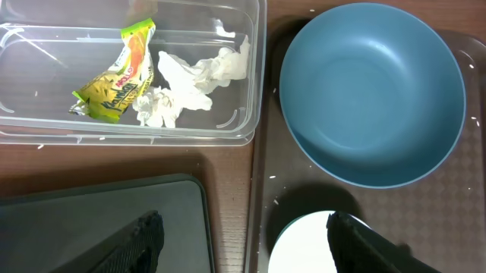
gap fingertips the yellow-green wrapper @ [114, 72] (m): 0.240
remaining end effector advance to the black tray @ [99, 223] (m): 0.133
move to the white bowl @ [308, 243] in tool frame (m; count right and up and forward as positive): 0.072, -0.157, 0.125
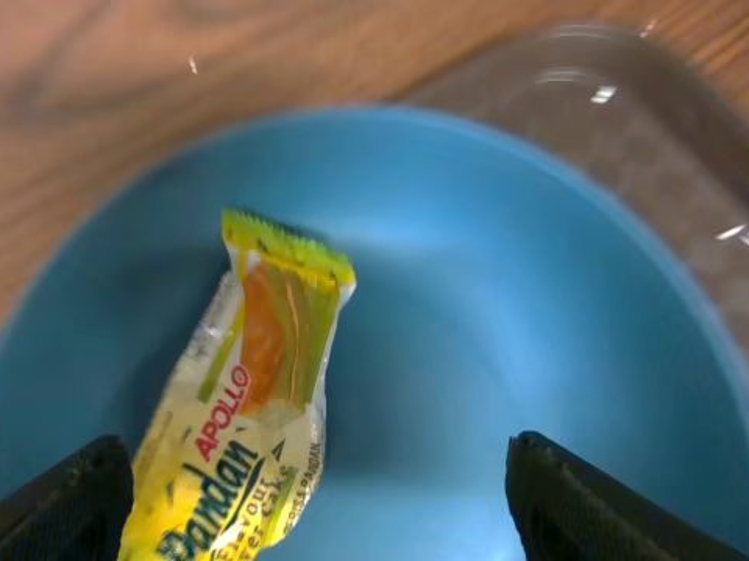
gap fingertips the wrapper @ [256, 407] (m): 0.066
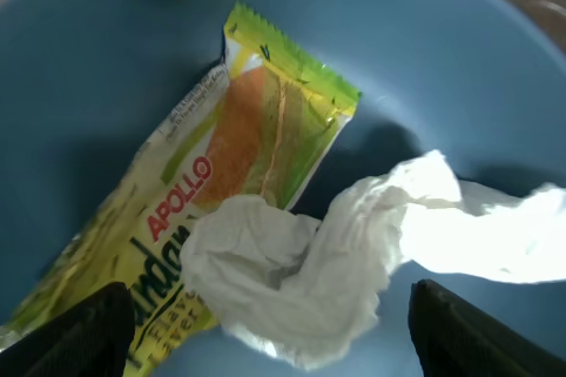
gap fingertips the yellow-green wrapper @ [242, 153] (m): 0.050
